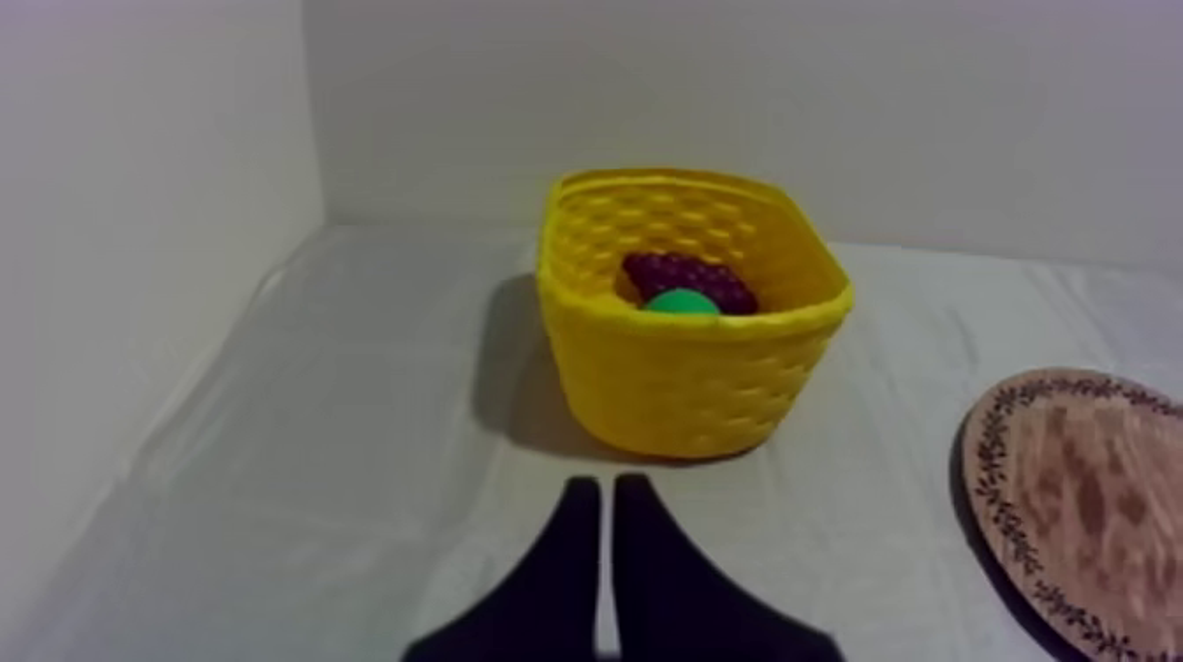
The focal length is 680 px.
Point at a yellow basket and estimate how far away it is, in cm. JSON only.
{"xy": [692, 386], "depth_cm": 37.0}
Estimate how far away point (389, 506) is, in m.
0.390
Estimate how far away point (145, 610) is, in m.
0.309
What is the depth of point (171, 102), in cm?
42.7
